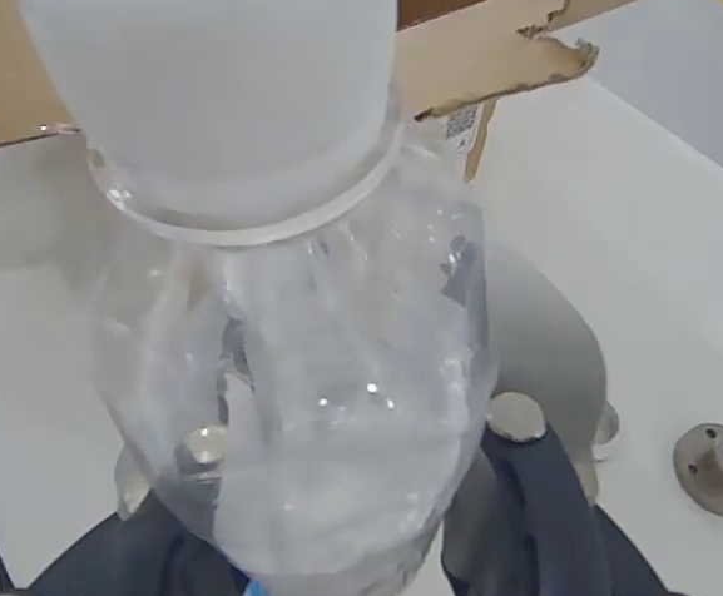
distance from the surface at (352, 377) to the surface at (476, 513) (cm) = 2.7
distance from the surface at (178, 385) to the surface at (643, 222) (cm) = 46.4
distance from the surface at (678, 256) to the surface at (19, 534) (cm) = 46.9
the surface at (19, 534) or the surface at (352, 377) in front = surface at (352, 377)
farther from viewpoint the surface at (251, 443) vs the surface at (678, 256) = surface at (678, 256)
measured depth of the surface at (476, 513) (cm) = 8.4
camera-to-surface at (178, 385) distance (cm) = 7.7
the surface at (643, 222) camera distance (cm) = 46.6
